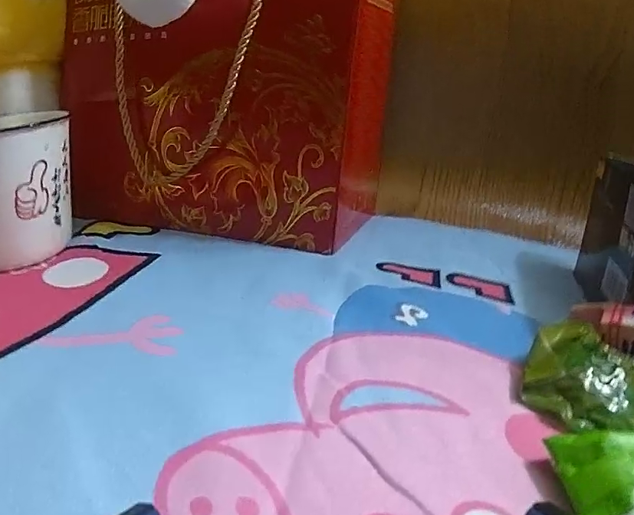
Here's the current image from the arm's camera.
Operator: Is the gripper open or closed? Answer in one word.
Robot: Open
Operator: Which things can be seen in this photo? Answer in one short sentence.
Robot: A red gift bag, a white mug, shiny green wrappers, a dark box and a cartoon-pig cloth are in view.
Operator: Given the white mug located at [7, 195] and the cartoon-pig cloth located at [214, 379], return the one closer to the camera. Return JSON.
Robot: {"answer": "cartoon-pig cloth"}
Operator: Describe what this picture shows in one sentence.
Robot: A light blue cloth printed with pink cartoon pigs covers a surface, with a red and gold gift bag and a white mug towards the back and green wrapped items and a dark box on the right.
